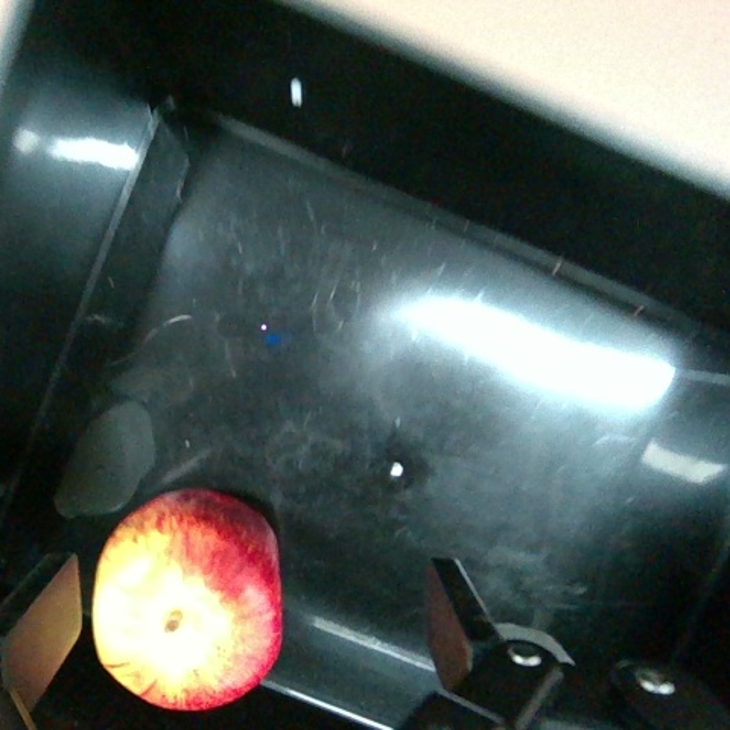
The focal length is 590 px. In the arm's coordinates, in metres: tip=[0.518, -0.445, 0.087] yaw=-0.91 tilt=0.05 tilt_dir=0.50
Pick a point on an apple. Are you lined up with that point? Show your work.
Apple: at (189, 598)
Spot straight below the gripper: (258, 548)
Error right in the picture ≈ -0.021 m
Error up in the picture ≈ -0.010 m
Picture right, in the arm's axes = (cos(yaw), sin(yaw)) = (cos(-0.91), sin(-0.91)) = (0.614, -0.790)
Picture up, in the arm's axes = (-sin(yaw), cos(yaw)) = (0.790, 0.614)
Move = error right × picture right + error up × picture up = -0.021 × (0.614, -0.790) + (-0.010) × (0.790, 0.614) = (-0.021, 0.010) m
New position = tip + move = (0.518, -0.445) + (-0.021, 0.010) = (0.497, -0.435) m
Length of the move = √((-0.021)² + 0.010²) = 0.023 m
Lined up (within 0.02 m)? 0.023 ≥ 0.02, so no
